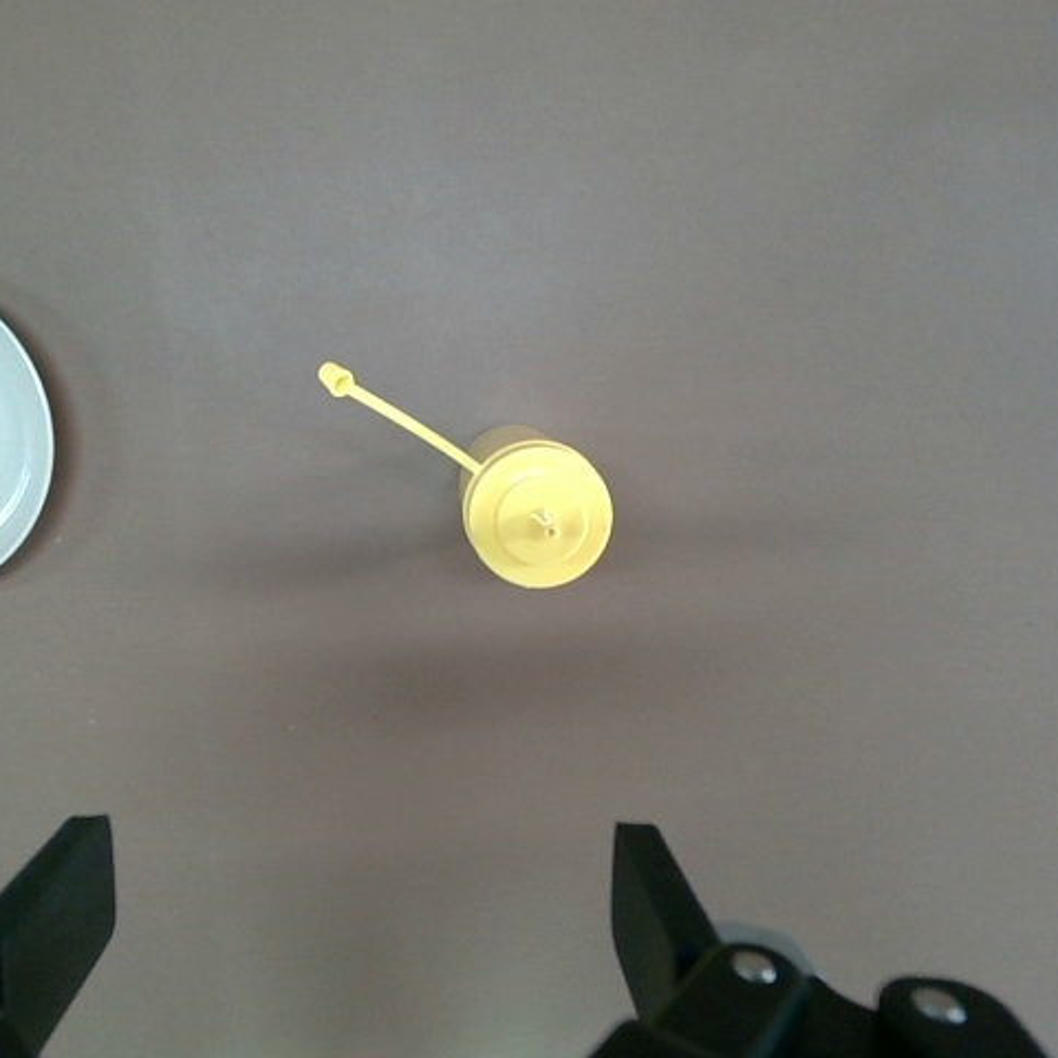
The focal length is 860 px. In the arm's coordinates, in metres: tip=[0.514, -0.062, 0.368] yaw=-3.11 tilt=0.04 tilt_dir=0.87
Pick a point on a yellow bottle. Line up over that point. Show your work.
Yellow bottle: at (534, 512)
Spot straight below the gripper: (419, 541)
Gap right in the picture ~ 0.053 m
Gap up in the picture ~ 0.038 m
Picture right, in the arm's axes = (cos(yaw), sin(yaw)) = (cos(-3.11), sin(-3.11)) = (-1.000, -0.032)
Picture up, in the arm's axes = (-sin(yaw), cos(yaw)) = (0.032, -1.000)
Move = gap right * picture right + gap up * picture up = 0.053 * (-1.000, -0.032) + 0.038 * (0.032, -1.000) = (-0.052, -0.040) m
New position = tip + move = (0.514, -0.062) + (-0.052, -0.040) = (0.462, -0.102) m
Length of the move = sqrt((-0.052)**2 + (-0.040)**2) = 0.066 m
Lined up before moving (within 0.02 m)? 0.066 >= 0.02, so no
